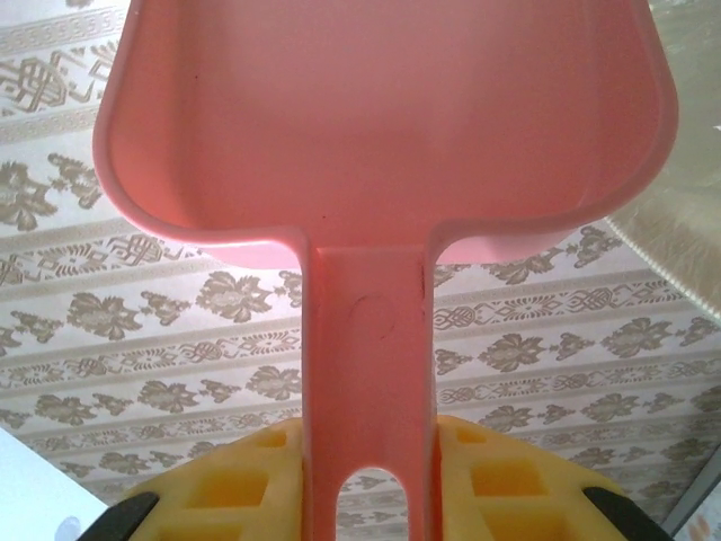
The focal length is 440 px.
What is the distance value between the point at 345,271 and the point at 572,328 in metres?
0.437

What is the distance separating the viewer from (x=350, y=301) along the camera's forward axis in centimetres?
9.1

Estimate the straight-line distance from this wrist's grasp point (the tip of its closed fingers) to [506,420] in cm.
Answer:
55.0

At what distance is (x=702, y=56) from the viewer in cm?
20.3

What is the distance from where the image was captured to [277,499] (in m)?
0.064

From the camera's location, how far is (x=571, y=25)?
0.423 ft

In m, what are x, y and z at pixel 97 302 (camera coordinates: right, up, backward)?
(-0.258, -0.031, -0.422)

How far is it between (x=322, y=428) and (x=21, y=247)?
1.366 feet

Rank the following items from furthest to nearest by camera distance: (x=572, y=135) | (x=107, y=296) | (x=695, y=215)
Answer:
(x=107, y=296) > (x=695, y=215) > (x=572, y=135)

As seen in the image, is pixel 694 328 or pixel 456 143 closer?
pixel 456 143

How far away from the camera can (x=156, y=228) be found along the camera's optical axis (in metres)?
0.095

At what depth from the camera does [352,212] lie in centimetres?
12.8

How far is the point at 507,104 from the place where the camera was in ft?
0.421

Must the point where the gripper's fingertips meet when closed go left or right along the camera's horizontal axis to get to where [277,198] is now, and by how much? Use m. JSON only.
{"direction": "left", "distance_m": 0.027}

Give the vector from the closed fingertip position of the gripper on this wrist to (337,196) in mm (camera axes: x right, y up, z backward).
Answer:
(-9, 57, -36)

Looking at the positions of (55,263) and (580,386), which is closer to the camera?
(55,263)

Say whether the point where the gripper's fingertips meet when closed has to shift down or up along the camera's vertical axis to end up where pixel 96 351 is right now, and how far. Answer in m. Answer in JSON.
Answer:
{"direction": "down", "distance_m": 0.051}

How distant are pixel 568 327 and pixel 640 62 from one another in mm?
403

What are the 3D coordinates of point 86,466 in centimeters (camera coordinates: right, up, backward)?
(-40.3, -28.4, -63.1)

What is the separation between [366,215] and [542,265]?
32.2cm

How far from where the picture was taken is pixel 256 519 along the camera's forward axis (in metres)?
0.060

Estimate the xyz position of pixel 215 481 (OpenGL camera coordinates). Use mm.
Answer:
(-24, -34, -71)

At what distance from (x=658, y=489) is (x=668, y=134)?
2.861 ft

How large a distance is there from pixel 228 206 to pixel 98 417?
553 millimetres

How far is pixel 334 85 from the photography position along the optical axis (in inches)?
5.28

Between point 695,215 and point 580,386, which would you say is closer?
point 695,215

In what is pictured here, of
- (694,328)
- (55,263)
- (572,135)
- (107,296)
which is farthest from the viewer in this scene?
(694,328)
